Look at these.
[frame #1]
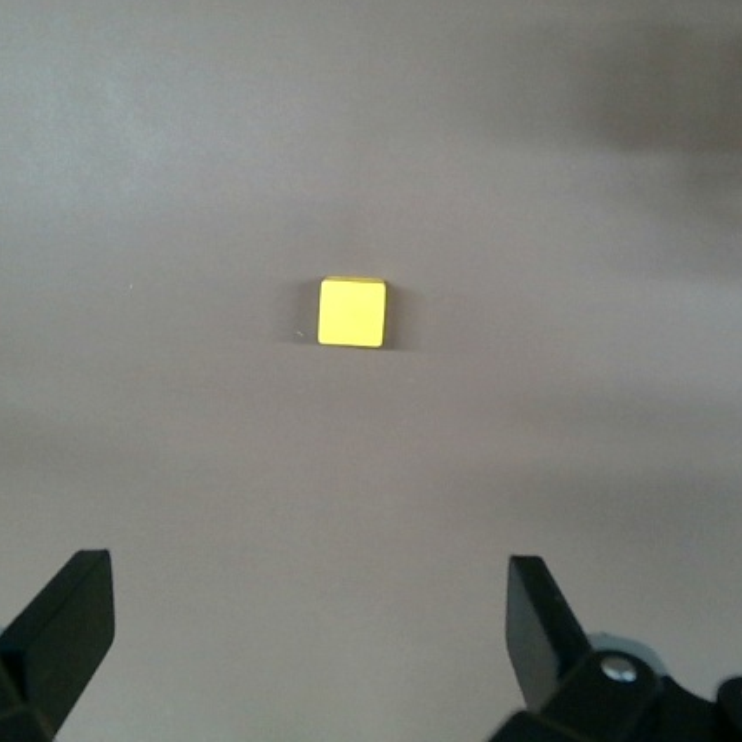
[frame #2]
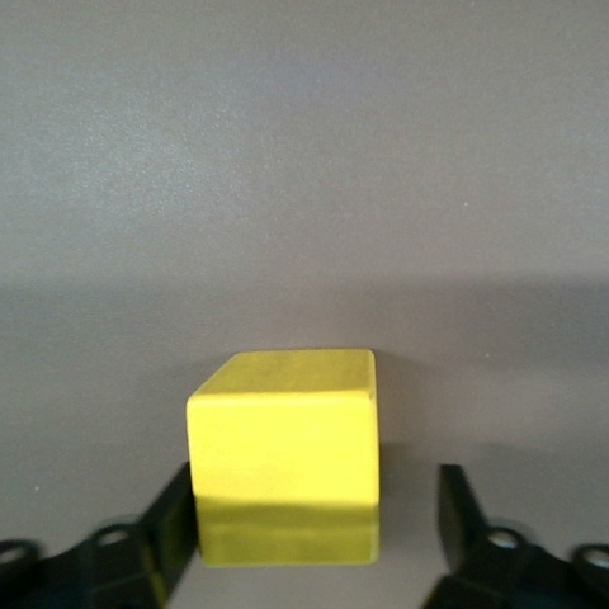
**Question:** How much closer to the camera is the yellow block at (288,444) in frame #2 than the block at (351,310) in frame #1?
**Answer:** 39.1cm.

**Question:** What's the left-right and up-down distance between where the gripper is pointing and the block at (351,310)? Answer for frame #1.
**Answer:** 0.7cm to the right, 3.2cm up.

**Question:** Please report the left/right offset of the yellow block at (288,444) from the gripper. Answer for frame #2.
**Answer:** 0.8cm to the left.

